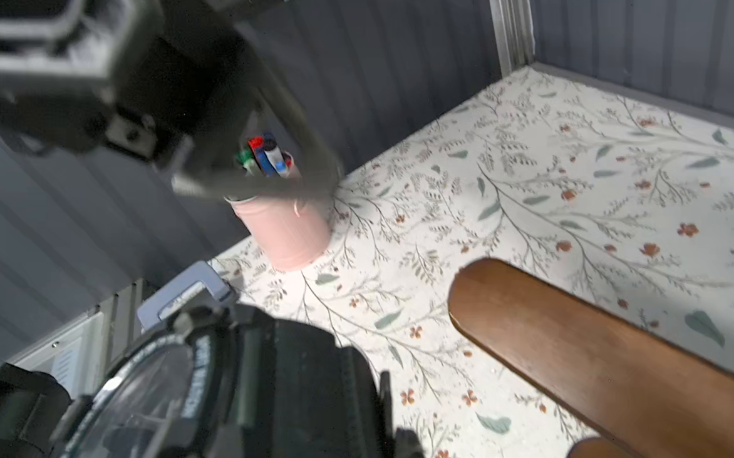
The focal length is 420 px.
the camera and the spot at <433, 350> more than 30 cm apart?
yes
Relative to the camera, is the dark brown wooden stand at <683, 399> nearer than the black watch at <169, 431>?
no
Depth-wise, the spot at <673, 427> or the spot at <259, 296>: which comes first?
the spot at <673, 427>
what is distance of the spot at <646, 30> to the camera
roughly 52.0 cm
I'd like the distance from the camera to the spot at <567, 259>.
roughly 40.9 cm
Quick one: depth of the spot at <391, 90>?
roughly 71.0 cm
